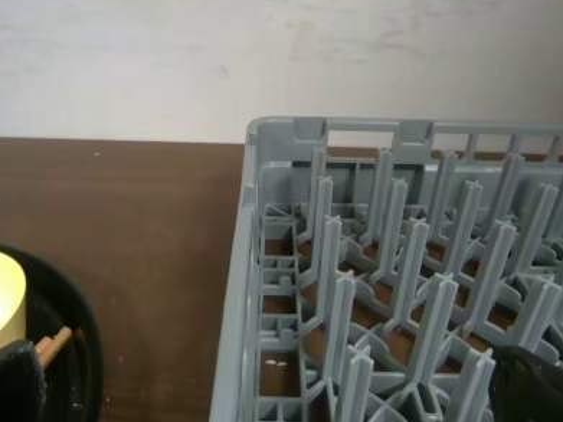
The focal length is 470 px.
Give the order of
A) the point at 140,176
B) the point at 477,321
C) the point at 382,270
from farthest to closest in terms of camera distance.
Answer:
the point at 140,176
the point at 382,270
the point at 477,321

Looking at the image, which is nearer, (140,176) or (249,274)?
(249,274)

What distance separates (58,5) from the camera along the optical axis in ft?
1.770

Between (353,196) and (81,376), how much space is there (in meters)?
0.285

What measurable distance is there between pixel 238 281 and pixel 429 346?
12.2 centimetres

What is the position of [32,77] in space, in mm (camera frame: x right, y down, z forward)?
(-322, -173, 582)

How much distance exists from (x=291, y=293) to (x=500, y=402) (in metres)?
0.266

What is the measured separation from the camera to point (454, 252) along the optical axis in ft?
1.220

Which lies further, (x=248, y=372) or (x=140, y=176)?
(x=140, y=176)

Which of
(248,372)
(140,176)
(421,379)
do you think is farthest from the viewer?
(140,176)

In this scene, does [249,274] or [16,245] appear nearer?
[249,274]

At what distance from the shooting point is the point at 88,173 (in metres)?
0.546

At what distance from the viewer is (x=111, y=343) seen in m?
0.324

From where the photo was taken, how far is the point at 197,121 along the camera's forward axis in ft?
2.021

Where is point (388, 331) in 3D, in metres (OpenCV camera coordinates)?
(0.073, 0.083, 0.328)

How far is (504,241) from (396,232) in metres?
0.079

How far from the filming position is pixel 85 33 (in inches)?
21.90

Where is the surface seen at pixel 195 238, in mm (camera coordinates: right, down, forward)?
(-82, 26, 438)

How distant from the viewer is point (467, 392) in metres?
0.209

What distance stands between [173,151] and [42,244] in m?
0.227

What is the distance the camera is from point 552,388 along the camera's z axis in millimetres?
78

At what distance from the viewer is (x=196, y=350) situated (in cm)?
32.2

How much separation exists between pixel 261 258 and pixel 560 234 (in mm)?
272
